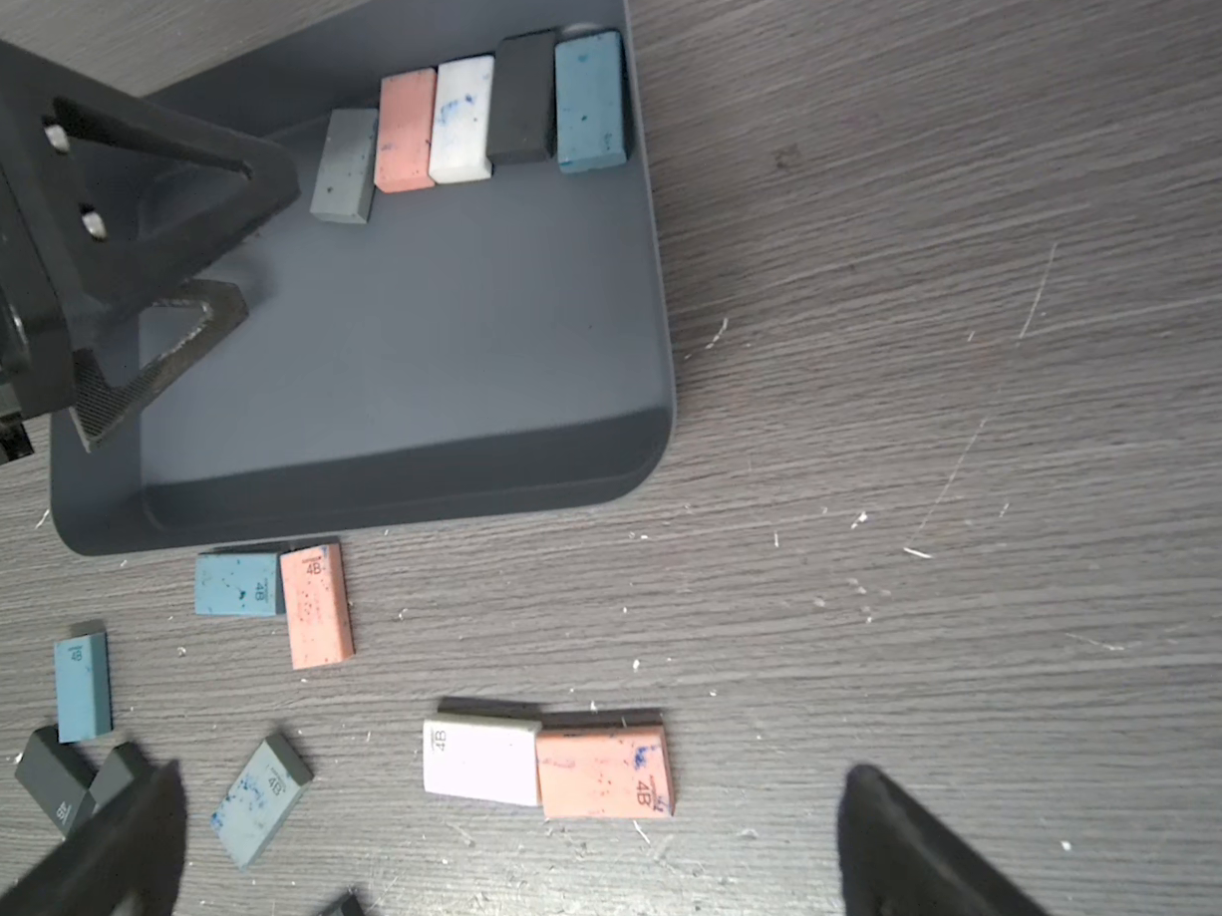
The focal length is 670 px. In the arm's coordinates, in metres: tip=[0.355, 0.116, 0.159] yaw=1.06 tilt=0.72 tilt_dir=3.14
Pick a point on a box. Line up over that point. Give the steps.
Box: pixel (406, 351)
Where the gripper would land: (703, 638)
Offset right in the picture ≈ -0.118 m
Offset up in the picture ≈ 0.101 m
Picture right, in the arm's axes = (cos(yaw), sin(yaw)) = (cos(1.06), sin(1.06)) = (0.489, 0.872)
Picture up, in the arm's axes = (-sin(yaw), cos(yaw)) = (-0.872, 0.489)
Move = offset right × picture right + offset up × picture up = -0.118 × (0.489, 0.872) + 0.101 × (-0.872, 0.489) = (-0.146, -0.054) m
Goal = tip + move = (0.355, 0.116) + (-0.146, -0.054) = (0.209, 0.062) m
Distance to move = √((-0.146)² + (-0.054)²) = 0.156 m
Lined up to begin with (within 0.02 m)? 0.156 ≥ 0.02, so no
